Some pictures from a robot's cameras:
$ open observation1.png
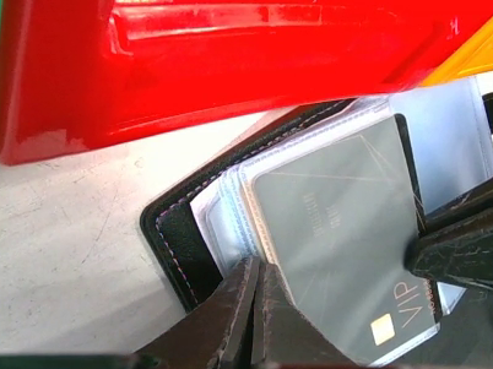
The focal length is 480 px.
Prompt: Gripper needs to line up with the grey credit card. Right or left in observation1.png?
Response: right

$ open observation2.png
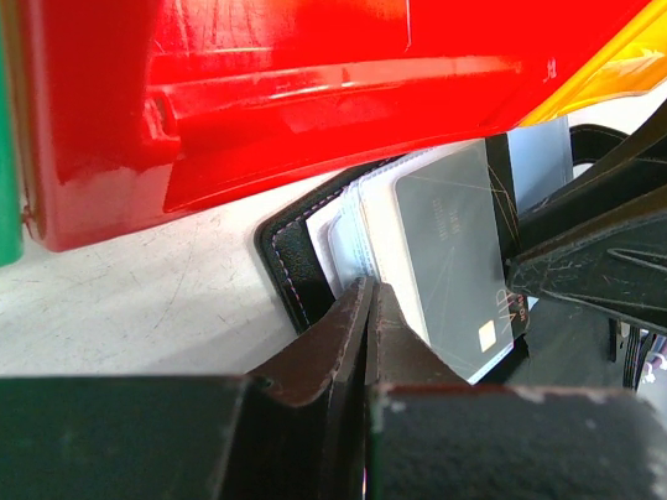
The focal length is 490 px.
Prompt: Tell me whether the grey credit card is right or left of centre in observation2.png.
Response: right

